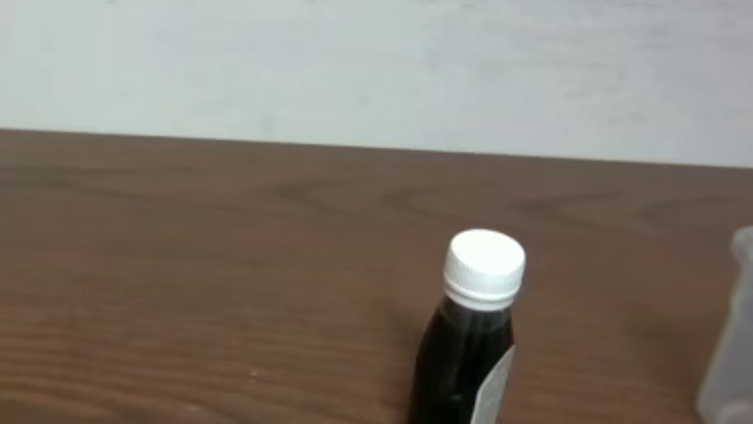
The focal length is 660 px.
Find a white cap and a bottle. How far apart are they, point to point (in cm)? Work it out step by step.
White cap: pixel (486, 256), depth ≈ 25.6 cm
Bottle: pixel (467, 347), depth ≈ 26.8 cm
Gap in the image plane ≈ 3.8 cm
Depth gap = 26.8 - 25.6 = 1.2 cm
Total distance = sqrt(gap in the image plane^2 + depth gap^2) = sqrt(3.8^2 + 1.2^2) = 4.0 cm
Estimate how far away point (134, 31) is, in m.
0.567
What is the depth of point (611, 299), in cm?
42.0
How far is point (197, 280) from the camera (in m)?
0.429
